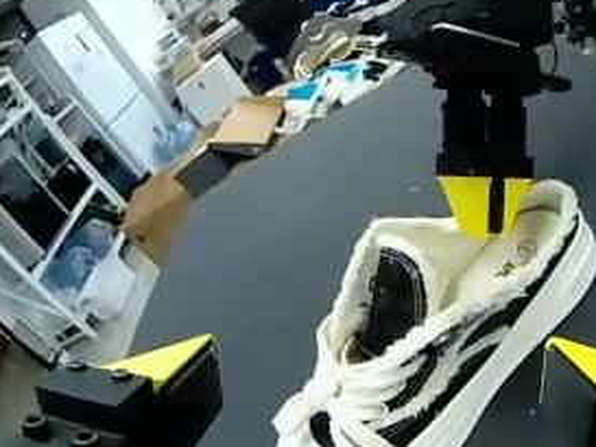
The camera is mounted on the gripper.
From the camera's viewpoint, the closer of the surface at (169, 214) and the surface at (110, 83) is the surface at (169, 214).
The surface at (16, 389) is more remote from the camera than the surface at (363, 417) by 295 cm.
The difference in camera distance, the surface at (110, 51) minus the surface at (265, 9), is 103 cm.
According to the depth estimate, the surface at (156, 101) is 459 cm from the camera.
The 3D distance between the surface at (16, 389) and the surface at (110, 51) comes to 333 cm.
